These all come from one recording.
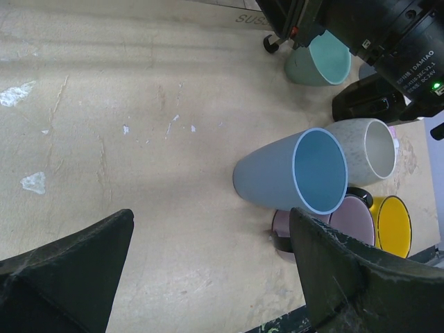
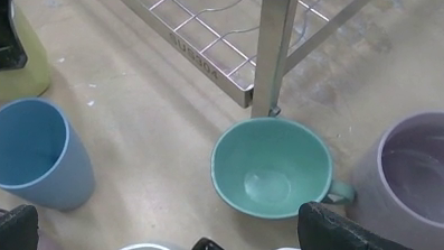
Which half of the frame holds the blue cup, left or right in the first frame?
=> right
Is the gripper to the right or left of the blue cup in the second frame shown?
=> right
